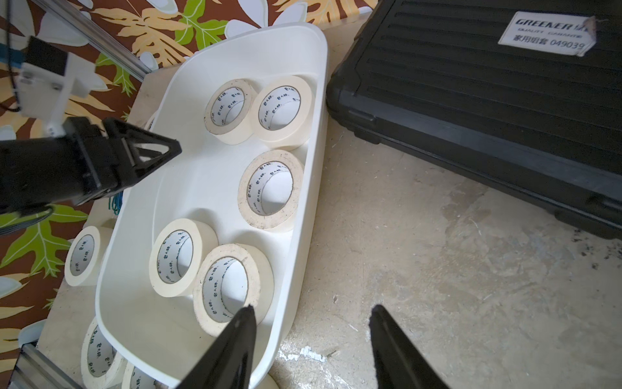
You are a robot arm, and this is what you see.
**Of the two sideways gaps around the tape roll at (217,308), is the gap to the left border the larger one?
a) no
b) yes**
a) no

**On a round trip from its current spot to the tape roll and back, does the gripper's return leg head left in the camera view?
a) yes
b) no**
b) no

